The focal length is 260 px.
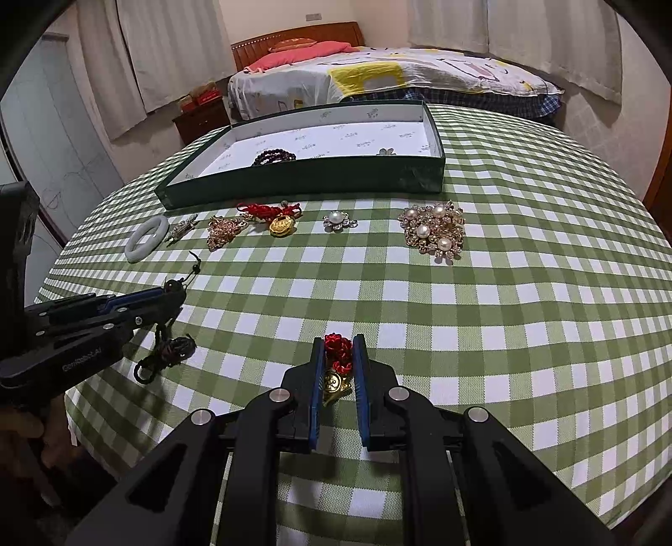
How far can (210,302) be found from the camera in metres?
0.167

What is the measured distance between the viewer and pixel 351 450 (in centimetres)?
9.9

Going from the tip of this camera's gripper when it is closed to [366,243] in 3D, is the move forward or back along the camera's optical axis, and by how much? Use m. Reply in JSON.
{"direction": "forward", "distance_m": 0.048}

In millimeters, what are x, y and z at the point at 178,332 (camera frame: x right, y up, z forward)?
(-114, -37, 155)

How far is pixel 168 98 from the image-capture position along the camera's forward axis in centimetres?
145.2

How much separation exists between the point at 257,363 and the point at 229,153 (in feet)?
1.187

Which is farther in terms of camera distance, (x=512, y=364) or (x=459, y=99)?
(x=459, y=99)

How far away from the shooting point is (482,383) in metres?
0.107

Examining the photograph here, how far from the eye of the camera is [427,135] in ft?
0.901

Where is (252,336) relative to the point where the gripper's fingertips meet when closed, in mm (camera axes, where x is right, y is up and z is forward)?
(-53, 4, 16)

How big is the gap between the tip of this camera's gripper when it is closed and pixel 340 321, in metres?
0.020

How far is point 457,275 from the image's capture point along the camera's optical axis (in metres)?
0.149

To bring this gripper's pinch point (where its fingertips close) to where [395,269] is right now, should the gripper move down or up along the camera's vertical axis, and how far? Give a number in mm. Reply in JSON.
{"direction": "up", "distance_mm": 44}

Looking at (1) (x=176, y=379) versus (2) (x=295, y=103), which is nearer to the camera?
(1) (x=176, y=379)

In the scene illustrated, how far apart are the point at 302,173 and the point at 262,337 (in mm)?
143

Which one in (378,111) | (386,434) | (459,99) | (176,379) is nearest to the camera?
(386,434)

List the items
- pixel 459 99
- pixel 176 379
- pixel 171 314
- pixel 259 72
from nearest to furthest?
pixel 176 379
pixel 171 314
pixel 459 99
pixel 259 72

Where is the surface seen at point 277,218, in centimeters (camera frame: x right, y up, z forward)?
(-4.9, 5.0, 19.9)

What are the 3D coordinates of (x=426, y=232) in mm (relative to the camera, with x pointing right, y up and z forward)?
(58, 33, 164)

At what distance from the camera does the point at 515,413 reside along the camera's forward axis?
9.3 cm

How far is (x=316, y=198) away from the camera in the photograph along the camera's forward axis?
0.222m

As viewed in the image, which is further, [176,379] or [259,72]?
[259,72]

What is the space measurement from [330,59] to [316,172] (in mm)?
1009

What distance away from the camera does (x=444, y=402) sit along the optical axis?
0.106 metres

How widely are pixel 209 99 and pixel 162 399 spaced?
2.371m

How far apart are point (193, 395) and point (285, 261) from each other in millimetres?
110

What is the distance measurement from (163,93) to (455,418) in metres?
2.669
